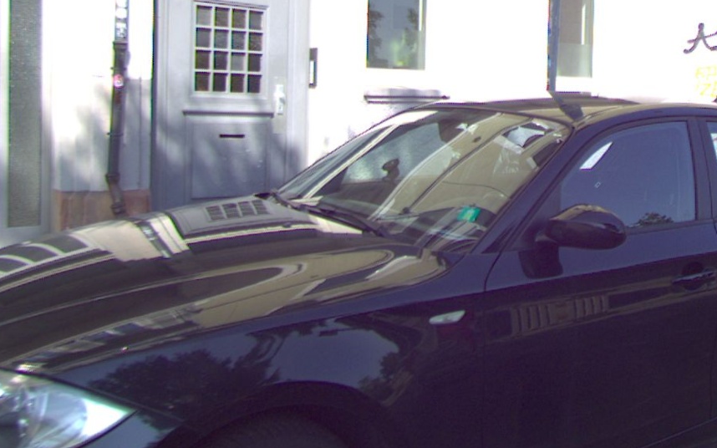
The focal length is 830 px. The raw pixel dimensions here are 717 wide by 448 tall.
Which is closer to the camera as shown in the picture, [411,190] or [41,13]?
[411,190]

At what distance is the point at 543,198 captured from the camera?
3896mm

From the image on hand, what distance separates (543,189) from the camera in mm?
3890

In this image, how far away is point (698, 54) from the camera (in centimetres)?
901

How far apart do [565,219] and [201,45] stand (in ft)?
13.3

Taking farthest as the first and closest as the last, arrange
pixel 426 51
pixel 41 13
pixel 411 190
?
pixel 426 51, pixel 41 13, pixel 411 190

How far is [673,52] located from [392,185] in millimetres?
6743

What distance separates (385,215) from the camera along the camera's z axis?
3.85 m

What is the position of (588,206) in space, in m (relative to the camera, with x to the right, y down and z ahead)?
(1.24, -0.08, 4.37)

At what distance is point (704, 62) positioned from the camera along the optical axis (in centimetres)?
900

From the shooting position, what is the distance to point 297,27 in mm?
7692

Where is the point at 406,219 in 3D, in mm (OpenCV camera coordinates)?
(238, -25, 3996)

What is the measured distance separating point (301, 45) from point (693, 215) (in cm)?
467

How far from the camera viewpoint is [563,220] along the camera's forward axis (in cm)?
436

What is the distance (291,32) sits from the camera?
25.2 feet

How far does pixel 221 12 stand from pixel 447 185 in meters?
4.24

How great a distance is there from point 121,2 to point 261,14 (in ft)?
4.59

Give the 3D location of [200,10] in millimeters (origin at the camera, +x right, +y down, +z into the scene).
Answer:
(-1349, -1789, 7302)

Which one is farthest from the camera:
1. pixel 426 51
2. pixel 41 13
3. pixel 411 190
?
pixel 426 51

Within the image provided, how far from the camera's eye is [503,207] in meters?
4.02

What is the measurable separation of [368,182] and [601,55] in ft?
24.7
